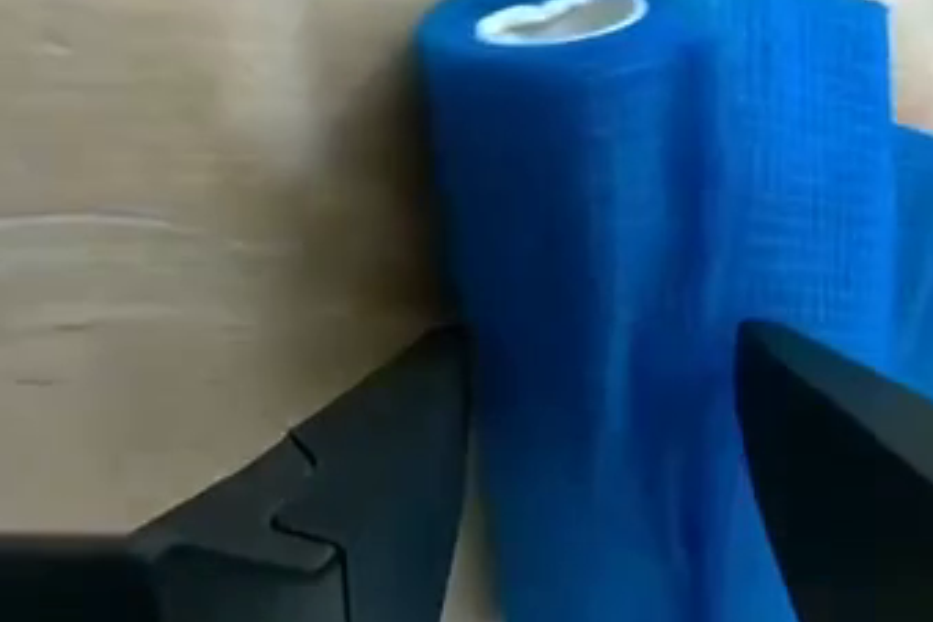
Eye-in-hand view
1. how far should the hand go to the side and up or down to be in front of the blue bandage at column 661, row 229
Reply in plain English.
The sideways and vertical offset from the gripper's axis to the blue bandage at column 661, row 229 is 0.2 inches to the right and 0.6 inches up.
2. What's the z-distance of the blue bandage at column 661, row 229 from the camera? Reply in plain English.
The estimated depth of the blue bandage at column 661, row 229 from the camera is 4.3 inches.
